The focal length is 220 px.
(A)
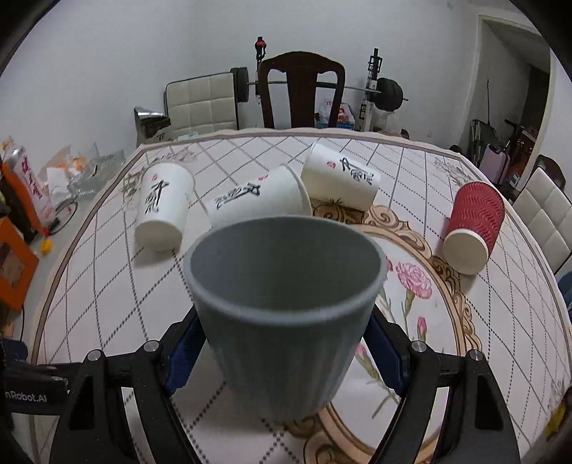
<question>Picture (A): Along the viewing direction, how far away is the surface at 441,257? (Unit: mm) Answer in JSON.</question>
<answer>{"value_mm": 221}</answer>
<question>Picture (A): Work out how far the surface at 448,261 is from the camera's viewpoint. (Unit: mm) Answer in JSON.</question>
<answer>{"value_mm": 211}</answer>
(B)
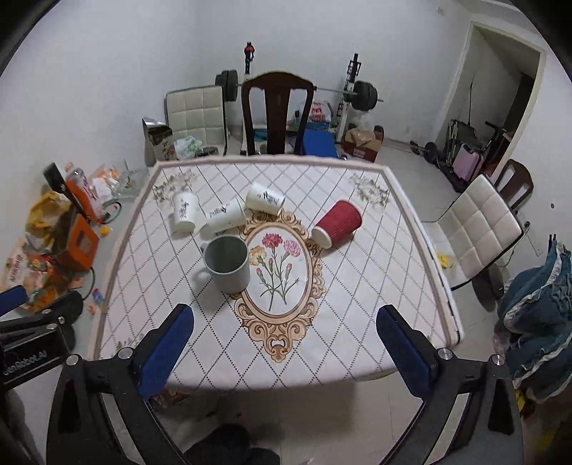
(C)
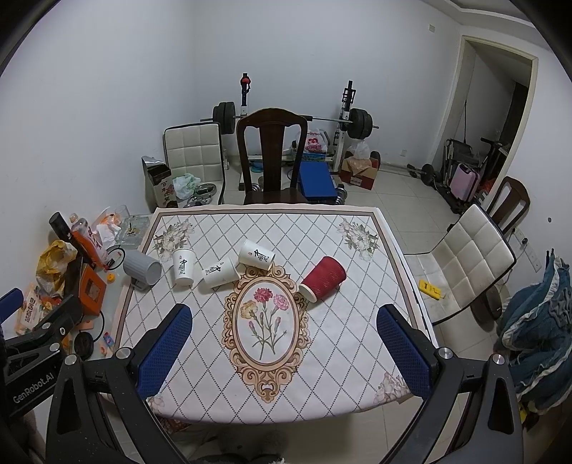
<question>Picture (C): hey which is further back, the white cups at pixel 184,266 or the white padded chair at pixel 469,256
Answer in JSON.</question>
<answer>{"value": "white padded chair"}</answer>
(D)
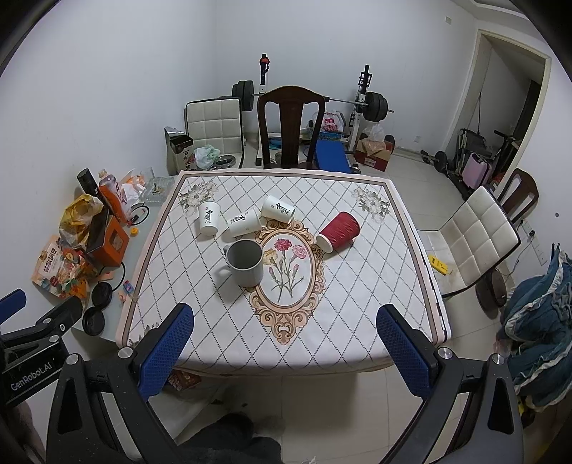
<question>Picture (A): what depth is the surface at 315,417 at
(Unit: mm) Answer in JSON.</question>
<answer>{"value_mm": 122}</answer>
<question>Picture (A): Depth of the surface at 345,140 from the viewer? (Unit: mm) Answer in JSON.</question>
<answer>{"value_mm": 425}</answer>
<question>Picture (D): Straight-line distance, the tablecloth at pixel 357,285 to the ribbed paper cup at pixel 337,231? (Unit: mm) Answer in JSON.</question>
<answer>{"value_mm": 159}</answer>
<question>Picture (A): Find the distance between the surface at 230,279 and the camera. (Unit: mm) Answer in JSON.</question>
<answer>{"value_mm": 107}</answer>
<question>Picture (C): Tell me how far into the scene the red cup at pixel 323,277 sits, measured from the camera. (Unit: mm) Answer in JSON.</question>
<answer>{"value_mm": 546}</answer>
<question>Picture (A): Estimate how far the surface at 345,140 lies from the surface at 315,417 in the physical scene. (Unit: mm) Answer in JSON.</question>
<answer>{"value_mm": 473}</answer>
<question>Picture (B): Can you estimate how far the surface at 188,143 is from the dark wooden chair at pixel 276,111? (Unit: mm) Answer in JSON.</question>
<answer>{"value_mm": 576}</answer>
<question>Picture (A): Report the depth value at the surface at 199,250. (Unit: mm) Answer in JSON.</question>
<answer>{"value_mm": 90}</answer>
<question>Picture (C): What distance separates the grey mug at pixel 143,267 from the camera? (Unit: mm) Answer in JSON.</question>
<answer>{"value_mm": 520}</answer>
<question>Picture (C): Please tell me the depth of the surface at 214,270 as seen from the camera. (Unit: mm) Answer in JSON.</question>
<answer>{"value_mm": 554}</answer>
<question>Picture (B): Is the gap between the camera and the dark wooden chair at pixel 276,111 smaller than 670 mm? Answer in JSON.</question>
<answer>{"value": false}</answer>
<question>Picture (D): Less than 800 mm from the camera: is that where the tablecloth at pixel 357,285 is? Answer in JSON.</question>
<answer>{"value": true}</answer>
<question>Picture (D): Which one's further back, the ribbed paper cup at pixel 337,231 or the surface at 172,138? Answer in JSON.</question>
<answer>{"value": "surface at 172,138"}</answer>
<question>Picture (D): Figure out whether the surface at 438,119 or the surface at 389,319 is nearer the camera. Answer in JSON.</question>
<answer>{"value": "surface at 389,319"}</answer>
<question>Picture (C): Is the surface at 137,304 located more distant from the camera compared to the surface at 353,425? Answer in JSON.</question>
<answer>{"value": false}</answer>
